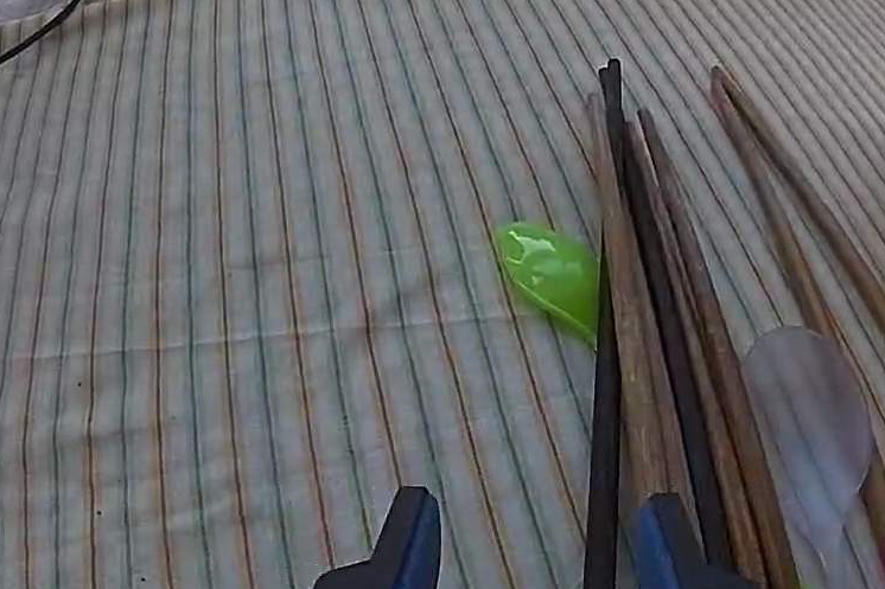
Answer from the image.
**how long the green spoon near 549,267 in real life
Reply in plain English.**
Measured end to end, the green spoon near 549,267 is approximately 3.5 cm.

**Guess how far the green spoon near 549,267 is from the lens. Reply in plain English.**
In this image, the depth of the green spoon near 549,267 is roughly 19.4 cm.

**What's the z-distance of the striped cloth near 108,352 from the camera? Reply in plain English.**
The striped cloth near 108,352 has a depth from the camera of 16.8 cm.

